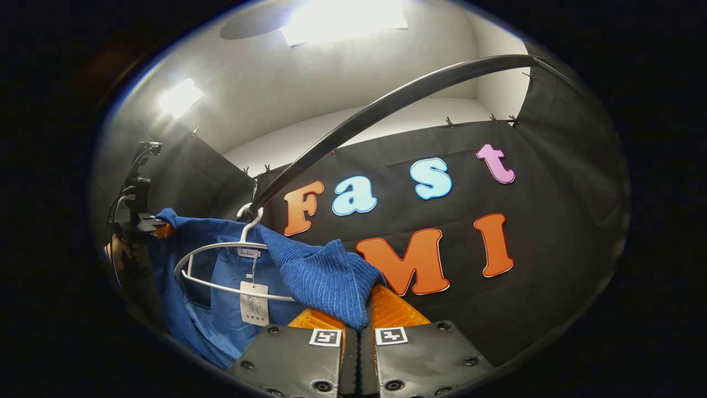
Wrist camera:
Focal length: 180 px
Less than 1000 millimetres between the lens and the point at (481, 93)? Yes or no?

No.

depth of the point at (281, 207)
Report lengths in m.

1.054 metres.

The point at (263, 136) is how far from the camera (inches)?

88.0 inches.

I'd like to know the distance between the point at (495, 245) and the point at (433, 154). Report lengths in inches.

24.3 inches.

